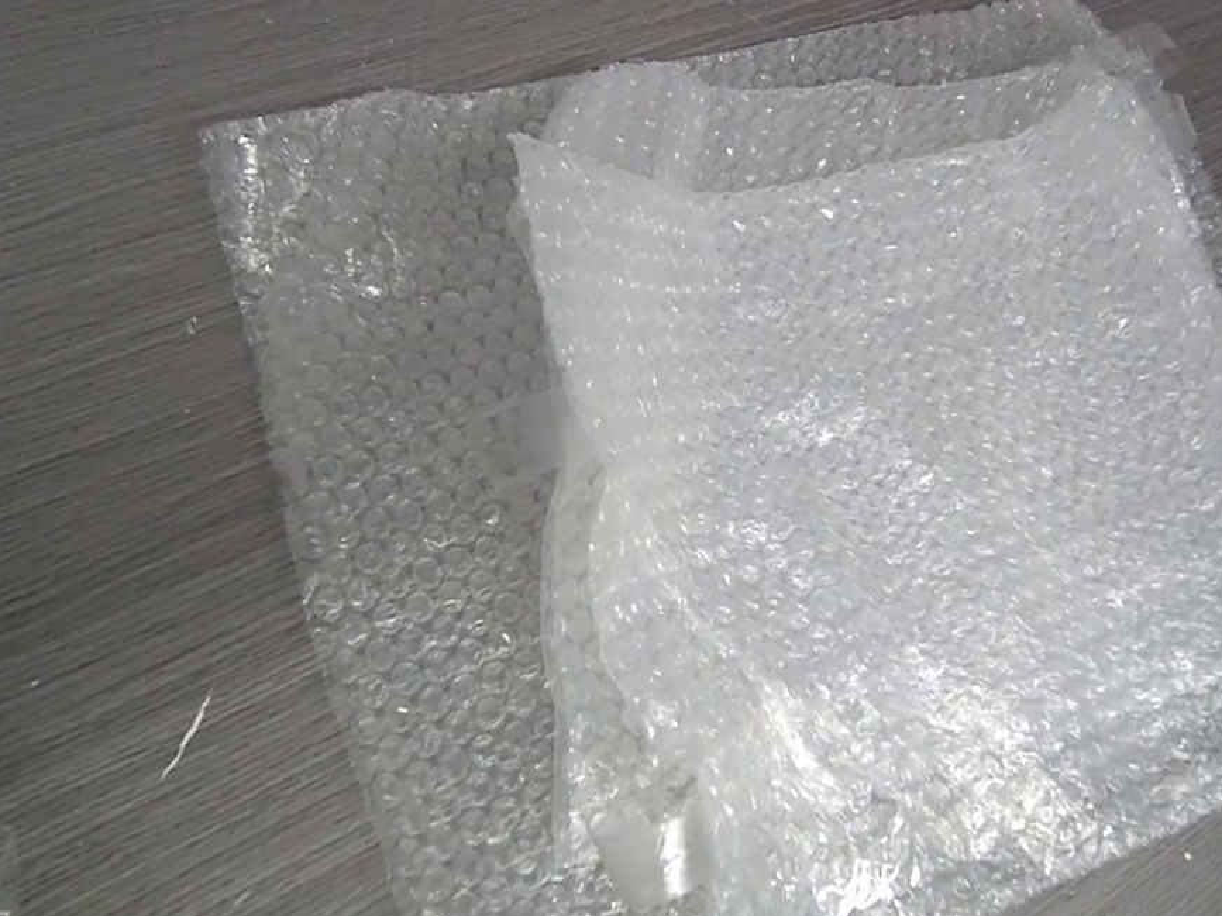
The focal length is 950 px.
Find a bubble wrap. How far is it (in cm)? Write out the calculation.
Position in the image: (985, 603)
Edge pixels: (808, 97), (1079, 873)
Apparent size = √((1079 − 808)² + (873 − 97)²) = 822 px
Real size ≈ 29.6 cm
Depth = focal length × real size / apparent size = 950 × 29.6 / 822 = 34.2 cm
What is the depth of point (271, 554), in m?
0.295
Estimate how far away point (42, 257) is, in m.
0.307
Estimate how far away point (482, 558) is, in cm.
30.8
